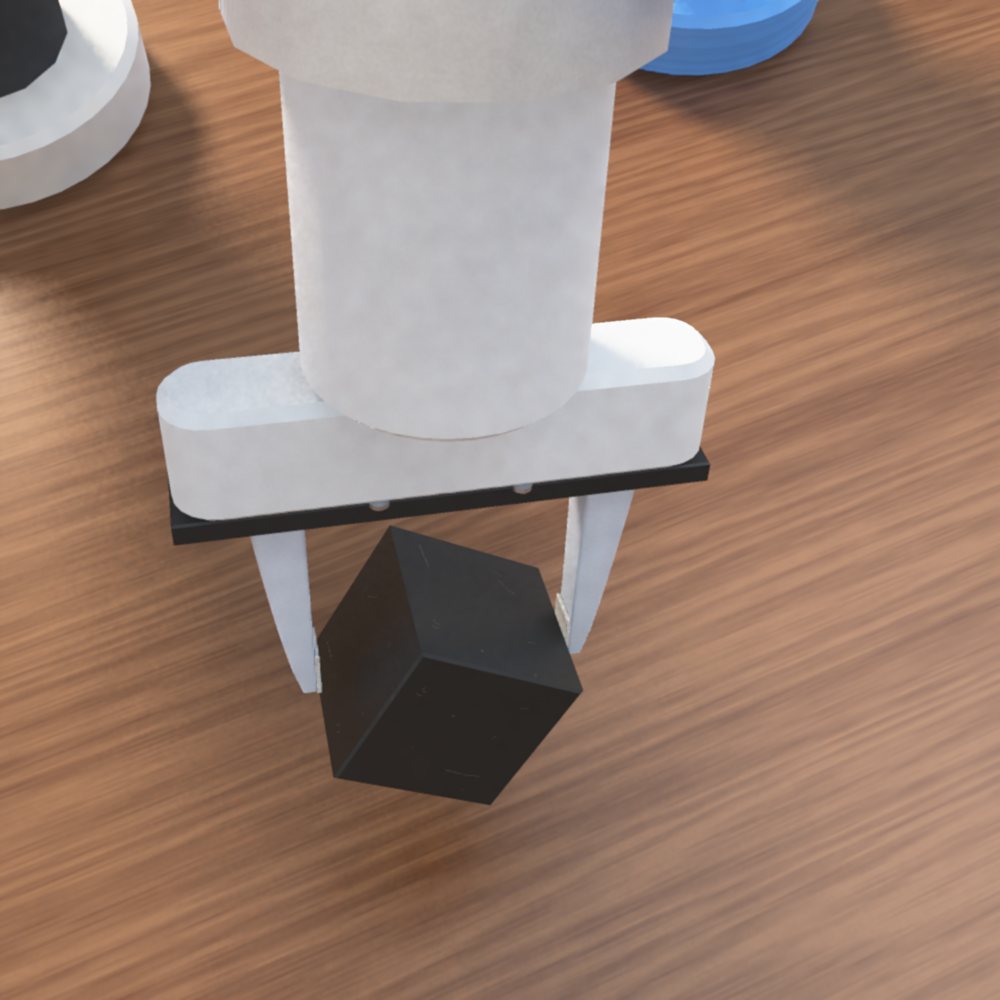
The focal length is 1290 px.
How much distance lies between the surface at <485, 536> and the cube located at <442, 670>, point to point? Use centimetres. 17 cm
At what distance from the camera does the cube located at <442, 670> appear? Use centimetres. 32 cm
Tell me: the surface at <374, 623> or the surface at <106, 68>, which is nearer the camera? The surface at <374, 623>
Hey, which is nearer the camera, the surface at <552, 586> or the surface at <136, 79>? The surface at <552, 586>
